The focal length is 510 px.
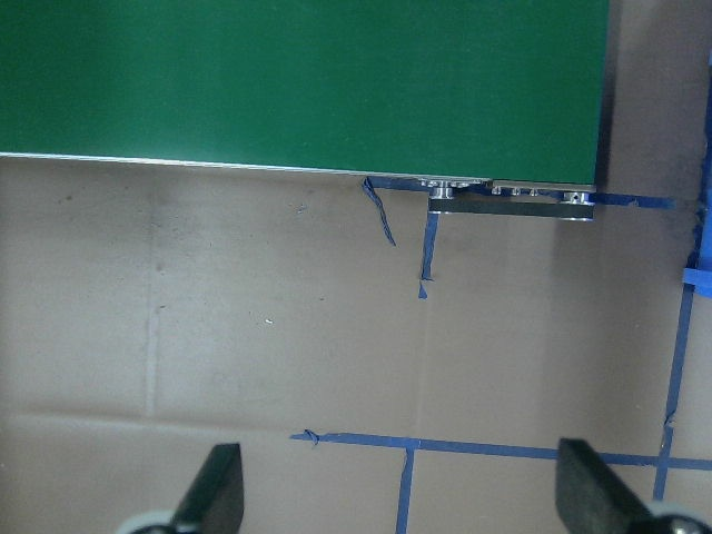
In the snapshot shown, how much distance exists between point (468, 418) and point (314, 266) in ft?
0.664

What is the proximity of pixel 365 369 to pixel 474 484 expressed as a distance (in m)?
0.151

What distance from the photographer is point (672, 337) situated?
1.540 feet

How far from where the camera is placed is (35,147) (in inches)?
15.53

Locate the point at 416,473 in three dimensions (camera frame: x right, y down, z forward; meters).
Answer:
(0.051, 0.198, 0.485)

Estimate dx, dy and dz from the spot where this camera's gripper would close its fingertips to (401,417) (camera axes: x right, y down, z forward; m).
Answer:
(0.025, 0.084, 0.321)

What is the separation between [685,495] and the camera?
18.97 inches

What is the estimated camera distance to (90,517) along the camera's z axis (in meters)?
0.496

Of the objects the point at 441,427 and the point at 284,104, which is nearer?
the point at 284,104

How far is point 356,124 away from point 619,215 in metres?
0.253

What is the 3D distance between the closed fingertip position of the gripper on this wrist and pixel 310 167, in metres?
0.272

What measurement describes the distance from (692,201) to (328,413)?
0.382 meters

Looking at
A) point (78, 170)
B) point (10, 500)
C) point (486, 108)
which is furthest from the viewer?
point (10, 500)

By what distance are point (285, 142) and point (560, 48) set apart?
8.54 inches

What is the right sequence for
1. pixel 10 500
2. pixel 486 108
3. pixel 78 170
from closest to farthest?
pixel 486 108 < pixel 78 170 < pixel 10 500

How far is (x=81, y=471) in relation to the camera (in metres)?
0.492

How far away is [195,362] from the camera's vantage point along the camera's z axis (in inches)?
18.89

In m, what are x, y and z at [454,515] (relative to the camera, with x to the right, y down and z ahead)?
(0.087, 0.240, 0.488)

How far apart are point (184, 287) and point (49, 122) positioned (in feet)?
0.561

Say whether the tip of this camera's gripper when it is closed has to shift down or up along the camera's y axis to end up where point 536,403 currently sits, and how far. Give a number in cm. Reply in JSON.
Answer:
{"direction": "down", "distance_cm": 7.0}

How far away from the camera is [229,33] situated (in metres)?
0.385

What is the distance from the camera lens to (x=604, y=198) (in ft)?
1.507

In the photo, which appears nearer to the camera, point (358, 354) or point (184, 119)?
point (184, 119)

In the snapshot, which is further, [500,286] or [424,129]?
[500,286]

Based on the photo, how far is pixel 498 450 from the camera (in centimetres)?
48.1

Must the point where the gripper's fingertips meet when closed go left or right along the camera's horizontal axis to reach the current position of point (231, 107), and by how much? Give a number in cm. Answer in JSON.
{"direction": "left", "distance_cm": 11.0}

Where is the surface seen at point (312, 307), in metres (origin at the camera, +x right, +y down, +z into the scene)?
(-0.047, 0.041, 0.473)
